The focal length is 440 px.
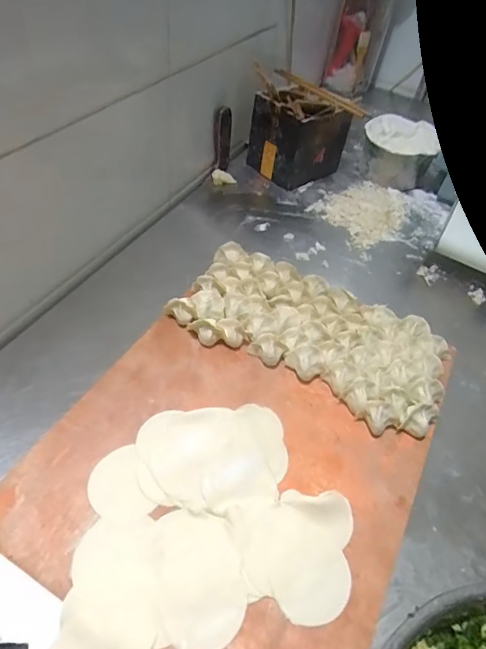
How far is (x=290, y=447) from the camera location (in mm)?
480

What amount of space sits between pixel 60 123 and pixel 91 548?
42.8cm

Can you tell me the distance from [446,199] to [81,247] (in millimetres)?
683

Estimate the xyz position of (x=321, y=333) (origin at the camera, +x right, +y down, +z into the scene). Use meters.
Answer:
(0.099, 0.011, 0.561)

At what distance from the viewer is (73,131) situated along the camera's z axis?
0.500 metres

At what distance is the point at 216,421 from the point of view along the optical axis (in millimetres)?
473

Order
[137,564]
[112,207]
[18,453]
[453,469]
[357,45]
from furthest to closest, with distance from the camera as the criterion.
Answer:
[357,45] → [112,207] → [453,469] → [18,453] → [137,564]

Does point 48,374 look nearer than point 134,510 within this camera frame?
No

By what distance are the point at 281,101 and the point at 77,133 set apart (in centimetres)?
39.5

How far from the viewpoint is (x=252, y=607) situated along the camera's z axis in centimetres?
38.2

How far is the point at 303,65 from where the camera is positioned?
3.546 feet

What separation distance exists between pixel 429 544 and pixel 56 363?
0.448m

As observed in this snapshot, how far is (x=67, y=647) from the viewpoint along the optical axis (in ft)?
1.158

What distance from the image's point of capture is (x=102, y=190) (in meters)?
0.592

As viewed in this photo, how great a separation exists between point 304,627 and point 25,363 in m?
0.397

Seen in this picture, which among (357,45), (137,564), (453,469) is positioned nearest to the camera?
(137,564)

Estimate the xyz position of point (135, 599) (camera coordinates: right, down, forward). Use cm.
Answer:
(-9.0, 22.9, 37.5)

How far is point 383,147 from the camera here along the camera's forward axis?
83.3 cm

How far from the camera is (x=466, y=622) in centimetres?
35.9

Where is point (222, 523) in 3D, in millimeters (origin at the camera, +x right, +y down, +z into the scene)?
(-19, 186, 417)

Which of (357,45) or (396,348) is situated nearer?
(396,348)

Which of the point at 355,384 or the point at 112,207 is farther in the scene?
the point at 112,207

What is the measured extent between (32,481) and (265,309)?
0.319 metres
